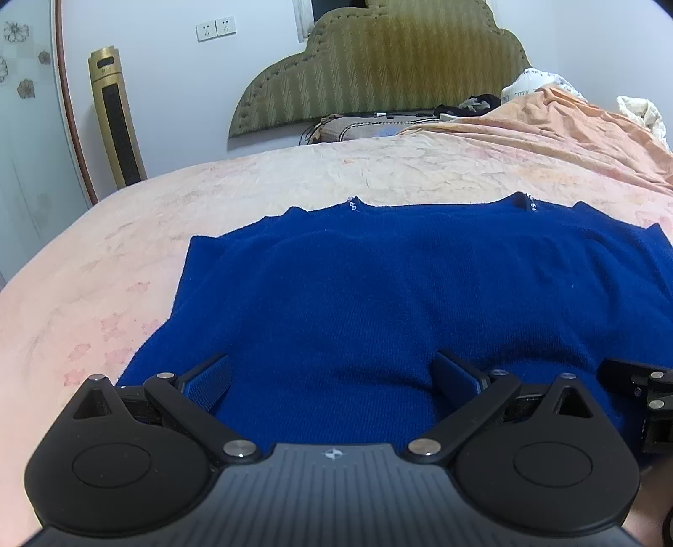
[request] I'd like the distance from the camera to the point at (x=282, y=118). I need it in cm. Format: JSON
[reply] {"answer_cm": 125.9}
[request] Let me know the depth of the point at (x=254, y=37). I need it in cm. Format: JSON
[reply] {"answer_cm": 105.6}
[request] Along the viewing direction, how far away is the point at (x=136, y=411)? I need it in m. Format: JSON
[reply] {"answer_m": 0.078}
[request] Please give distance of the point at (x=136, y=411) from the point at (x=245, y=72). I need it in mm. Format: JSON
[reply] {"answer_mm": 1456}
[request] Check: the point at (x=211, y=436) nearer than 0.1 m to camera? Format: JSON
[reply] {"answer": true}
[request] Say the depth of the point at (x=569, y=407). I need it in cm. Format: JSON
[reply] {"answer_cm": 7.3}
